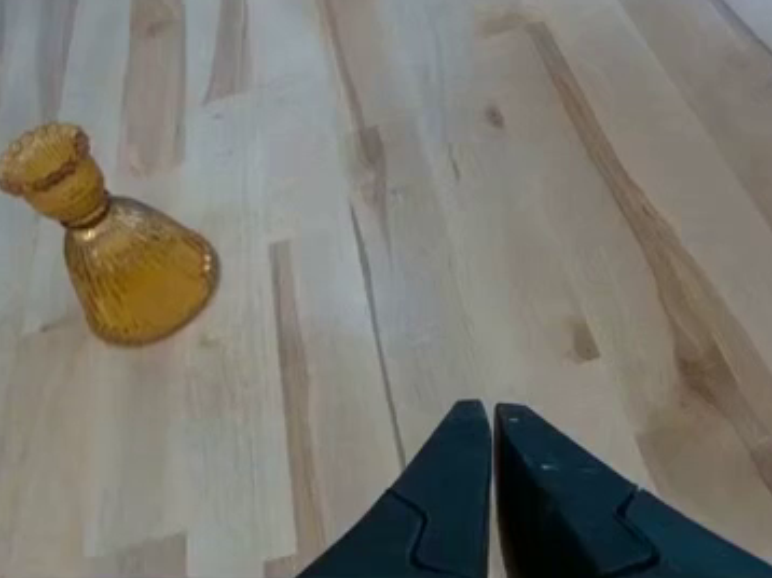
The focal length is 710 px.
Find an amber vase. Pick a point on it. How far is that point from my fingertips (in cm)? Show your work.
Where the fingertips would meet: pixel (504, 444), depth ~ 10.9 cm
Amber vase: pixel (141, 262), depth ~ 31.3 cm
Ahead = object depth - fingertip depth = 31.3 - 10.9 = 20.4 cm
Right of the fingertips ~ -14.2 cm
Down from the fingertips ~ -4.6 cm
Straight-line distance = sqrt(ahead**2 + right**2 + down**2) = sqrt(20.4**2 + (-14.2)**2 + (-4.6)**2) = 25.3 cm
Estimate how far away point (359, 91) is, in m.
0.401
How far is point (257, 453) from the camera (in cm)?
28.5
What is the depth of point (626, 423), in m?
0.263
